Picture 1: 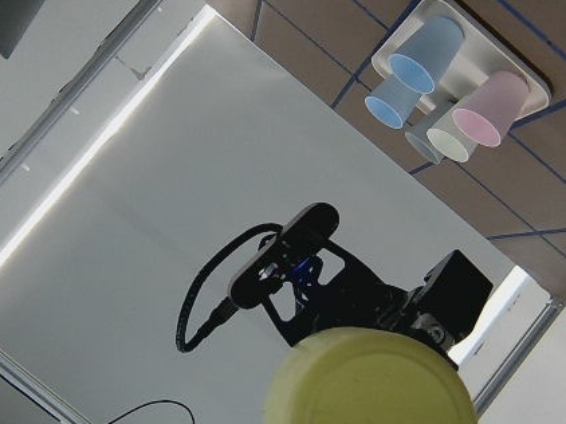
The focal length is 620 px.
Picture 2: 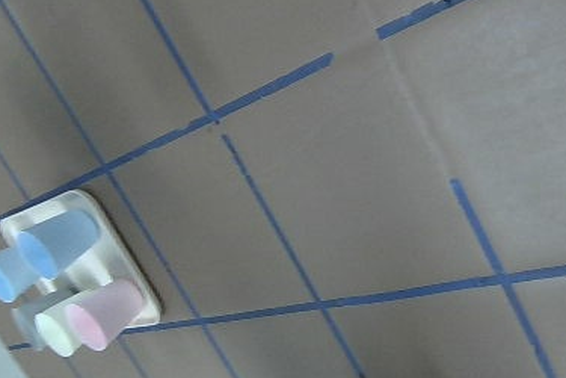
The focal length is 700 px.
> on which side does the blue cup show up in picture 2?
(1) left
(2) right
(1)
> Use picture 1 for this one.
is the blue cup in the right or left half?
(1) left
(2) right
(2)
